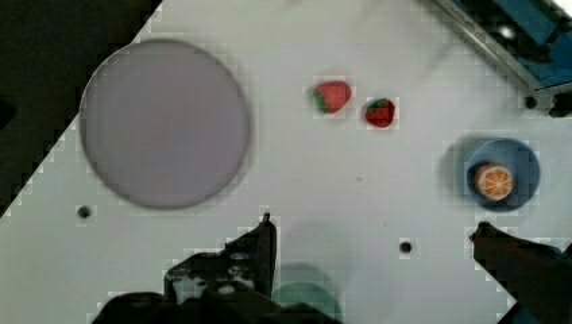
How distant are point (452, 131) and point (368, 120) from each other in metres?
0.126

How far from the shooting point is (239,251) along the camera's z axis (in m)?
0.126

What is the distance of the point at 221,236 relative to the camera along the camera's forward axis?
592mm

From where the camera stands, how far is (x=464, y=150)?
607 mm

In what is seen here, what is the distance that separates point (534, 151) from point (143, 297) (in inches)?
25.17

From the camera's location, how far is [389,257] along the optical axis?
60.1 cm

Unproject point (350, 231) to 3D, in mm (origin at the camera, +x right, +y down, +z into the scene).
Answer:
(83, 107, 602)

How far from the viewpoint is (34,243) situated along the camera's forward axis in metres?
0.577

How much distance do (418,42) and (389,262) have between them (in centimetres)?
32.4

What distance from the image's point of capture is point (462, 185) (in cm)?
60.4

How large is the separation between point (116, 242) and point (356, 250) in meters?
0.340

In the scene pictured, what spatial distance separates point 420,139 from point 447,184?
0.076 meters

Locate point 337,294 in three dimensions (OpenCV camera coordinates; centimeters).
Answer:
(6.4, 19.4, 59.0)

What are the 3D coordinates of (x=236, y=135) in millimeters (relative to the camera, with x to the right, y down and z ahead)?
(-79, -31, 591)

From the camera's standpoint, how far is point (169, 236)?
23.25 inches

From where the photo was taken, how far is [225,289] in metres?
0.100

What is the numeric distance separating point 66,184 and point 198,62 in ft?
0.812

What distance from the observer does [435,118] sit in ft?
1.999
